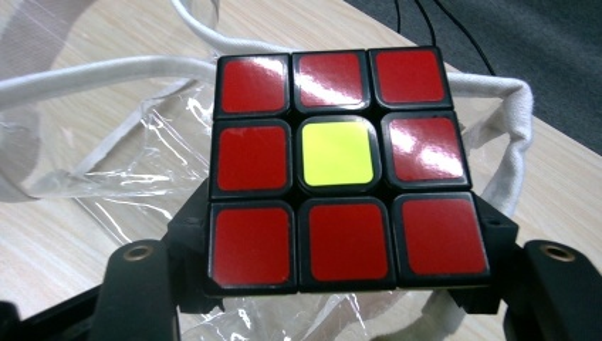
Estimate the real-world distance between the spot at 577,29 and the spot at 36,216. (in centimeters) Approx. 190.5 cm
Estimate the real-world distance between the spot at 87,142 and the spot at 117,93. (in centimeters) Approx. 5.7 cm
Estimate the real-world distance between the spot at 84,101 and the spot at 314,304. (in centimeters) Approx. 28.6 cm
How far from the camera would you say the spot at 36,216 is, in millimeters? Approx. 259 mm
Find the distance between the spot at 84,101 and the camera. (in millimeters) Approx. 297 mm
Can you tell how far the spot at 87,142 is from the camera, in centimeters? Approx. 28.4 cm
